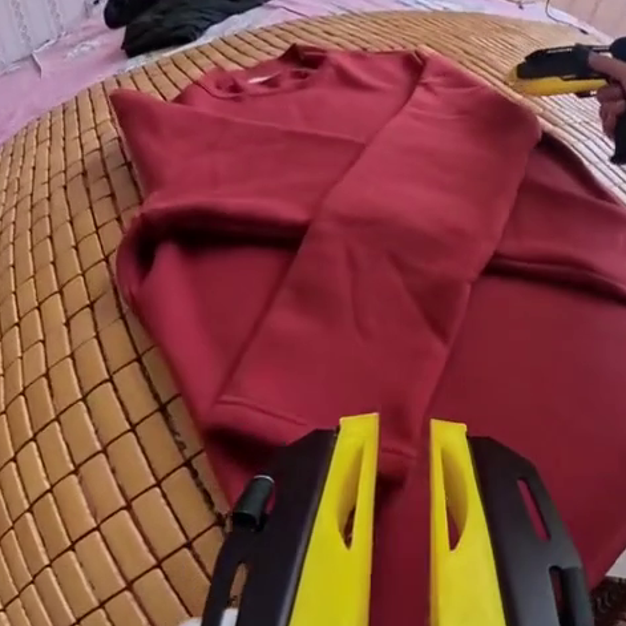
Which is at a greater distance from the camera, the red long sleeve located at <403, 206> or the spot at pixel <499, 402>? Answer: red long sleeve located at <403, 206>
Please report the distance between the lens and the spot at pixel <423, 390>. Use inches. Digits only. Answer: 7.9
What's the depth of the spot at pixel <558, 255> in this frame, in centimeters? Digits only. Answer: 24.4
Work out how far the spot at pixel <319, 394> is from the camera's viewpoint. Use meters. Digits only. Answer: 0.205
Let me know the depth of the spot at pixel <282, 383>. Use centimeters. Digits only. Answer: 20.8
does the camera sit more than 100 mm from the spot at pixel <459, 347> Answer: yes
